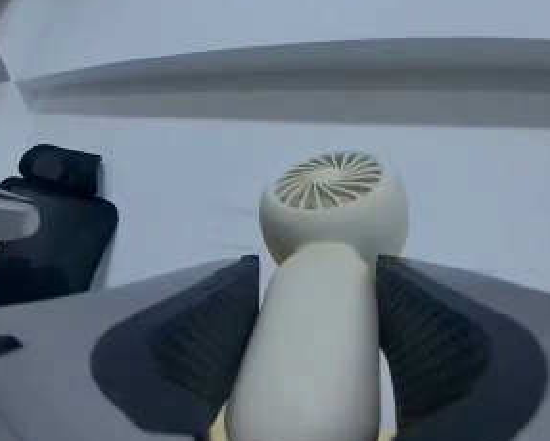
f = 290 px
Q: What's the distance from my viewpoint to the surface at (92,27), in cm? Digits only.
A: 97.5
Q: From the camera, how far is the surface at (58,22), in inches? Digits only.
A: 46.0
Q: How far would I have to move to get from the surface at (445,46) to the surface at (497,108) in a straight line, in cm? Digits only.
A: 20.4
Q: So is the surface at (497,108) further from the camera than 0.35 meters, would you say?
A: Yep
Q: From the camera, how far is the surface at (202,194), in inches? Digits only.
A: 34.1
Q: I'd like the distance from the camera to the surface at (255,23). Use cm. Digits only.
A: 62.2
